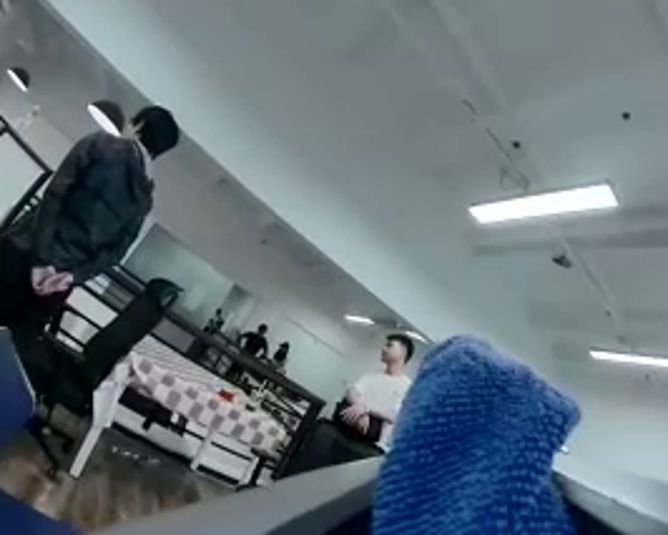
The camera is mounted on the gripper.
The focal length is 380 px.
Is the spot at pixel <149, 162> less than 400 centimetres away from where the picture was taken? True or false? True.
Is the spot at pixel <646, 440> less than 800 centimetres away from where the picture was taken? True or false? True.
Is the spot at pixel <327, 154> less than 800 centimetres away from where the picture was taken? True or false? True.
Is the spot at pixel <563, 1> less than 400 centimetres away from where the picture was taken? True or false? True.
